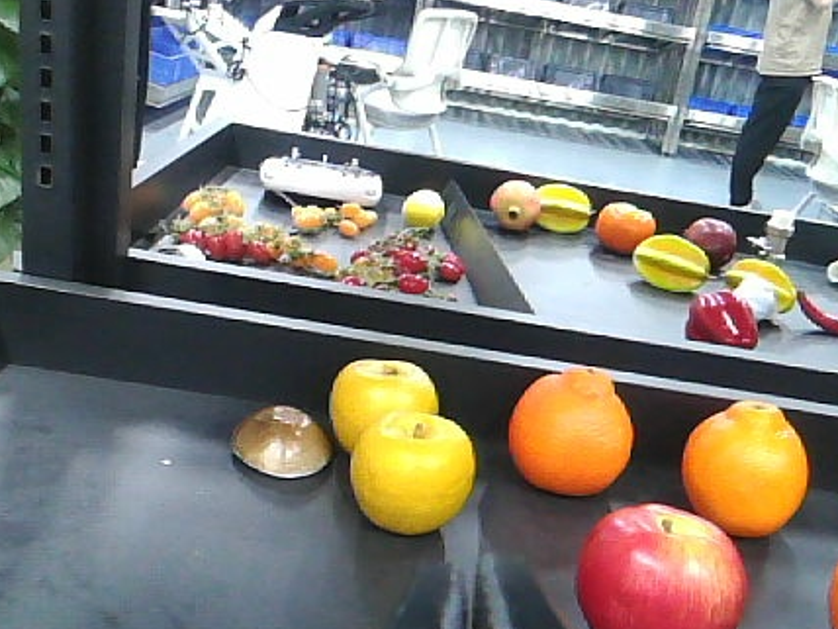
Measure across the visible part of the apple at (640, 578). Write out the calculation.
True size ≈ 9.5 cm
Endpoints: (579, 554), (739, 618)
Apparent size = √((739 − 579)² + (618 − 554)²) = 172 px
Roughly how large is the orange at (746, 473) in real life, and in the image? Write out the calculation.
True size ≈ 9.5 cm
Endpoints: (715, 414), (776, 528)
Apparent size = √((776 − 715)² + (528 − 414)²) = 129 px
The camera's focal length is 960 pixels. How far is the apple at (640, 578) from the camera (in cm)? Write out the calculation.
Depth = focal length × true size / apparent size = 960 × 9.5 / 172 = 53.0 cm
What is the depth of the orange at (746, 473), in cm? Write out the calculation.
Depth = focal length × true size / apparent size = 960 × 9.5 / 129 = 70.7 cm
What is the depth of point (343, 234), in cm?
132.0
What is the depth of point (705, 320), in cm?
108.7
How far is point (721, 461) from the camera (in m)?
0.710
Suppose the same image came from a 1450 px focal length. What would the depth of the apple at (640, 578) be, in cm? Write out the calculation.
Depth = focal length × true size / apparent size = 1450 × 9.5 / 172 = 80.1 cm
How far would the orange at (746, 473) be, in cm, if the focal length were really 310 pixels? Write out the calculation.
Depth = focal length × true size / apparent size = 310 × 9.5 / 129 = 22.8 cm
